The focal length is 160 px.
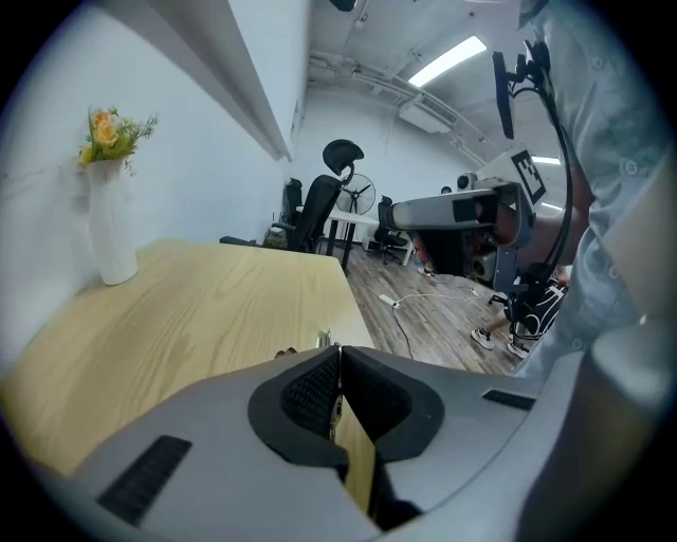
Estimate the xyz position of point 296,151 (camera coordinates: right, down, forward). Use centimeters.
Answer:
(-86.0, -238.7, 273.2)

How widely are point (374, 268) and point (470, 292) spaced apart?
2.005 metres

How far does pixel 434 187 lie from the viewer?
134.77 inches

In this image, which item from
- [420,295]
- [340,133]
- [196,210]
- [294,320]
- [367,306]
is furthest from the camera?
[340,133]

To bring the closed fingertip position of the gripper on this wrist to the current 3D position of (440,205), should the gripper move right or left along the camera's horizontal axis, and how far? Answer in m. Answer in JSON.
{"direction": "right", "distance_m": 0.081}

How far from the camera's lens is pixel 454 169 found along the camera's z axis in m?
3.265

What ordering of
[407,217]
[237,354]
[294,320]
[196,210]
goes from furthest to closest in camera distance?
1. [196,210]
2. [294,320]
3. [237,354]
4. [407,217]

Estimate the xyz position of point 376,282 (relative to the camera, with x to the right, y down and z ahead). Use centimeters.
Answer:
(55.0, 18.4, 234.5)

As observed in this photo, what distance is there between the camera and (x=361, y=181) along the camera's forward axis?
3.023 metres

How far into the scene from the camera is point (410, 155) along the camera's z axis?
3.060 meters

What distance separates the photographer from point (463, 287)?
9.076ft

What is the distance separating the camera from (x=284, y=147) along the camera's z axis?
1.832 meters

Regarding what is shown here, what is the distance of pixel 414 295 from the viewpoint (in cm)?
218.6

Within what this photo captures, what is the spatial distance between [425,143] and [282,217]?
3.767 m

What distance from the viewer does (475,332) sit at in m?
1.545

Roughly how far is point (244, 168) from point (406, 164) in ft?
11.500

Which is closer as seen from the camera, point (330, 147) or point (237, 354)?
point (237, 354)

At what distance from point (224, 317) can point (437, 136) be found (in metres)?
5.054

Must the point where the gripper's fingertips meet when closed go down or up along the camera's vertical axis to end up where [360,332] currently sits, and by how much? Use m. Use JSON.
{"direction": "down", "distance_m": 0.067}

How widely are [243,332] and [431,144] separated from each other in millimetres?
4827

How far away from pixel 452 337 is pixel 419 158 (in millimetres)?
3833

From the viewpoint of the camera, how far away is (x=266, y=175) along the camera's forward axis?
1.682 m

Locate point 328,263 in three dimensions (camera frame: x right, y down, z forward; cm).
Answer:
(-3.6, -2.3, 53.0)

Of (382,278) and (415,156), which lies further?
(415,156)

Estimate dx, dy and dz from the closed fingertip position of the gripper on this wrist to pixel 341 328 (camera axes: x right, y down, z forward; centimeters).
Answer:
(-0.5, 5.7, 17.8)

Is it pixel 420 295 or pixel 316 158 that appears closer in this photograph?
pixel 420 295

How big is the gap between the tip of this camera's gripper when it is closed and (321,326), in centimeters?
18.5
